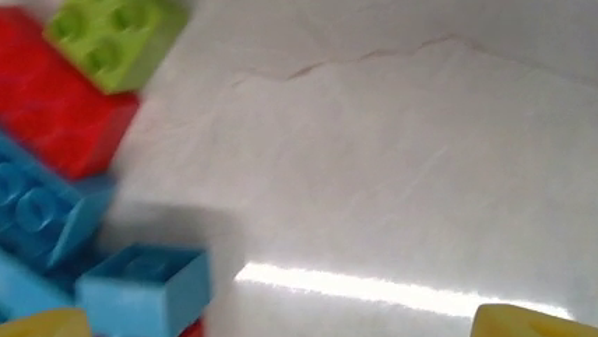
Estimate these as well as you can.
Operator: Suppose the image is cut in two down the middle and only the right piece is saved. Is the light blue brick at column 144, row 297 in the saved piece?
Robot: no
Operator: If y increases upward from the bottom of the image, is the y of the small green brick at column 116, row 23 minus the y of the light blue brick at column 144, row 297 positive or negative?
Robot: positive
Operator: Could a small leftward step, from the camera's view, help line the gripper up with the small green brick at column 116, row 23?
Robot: yes
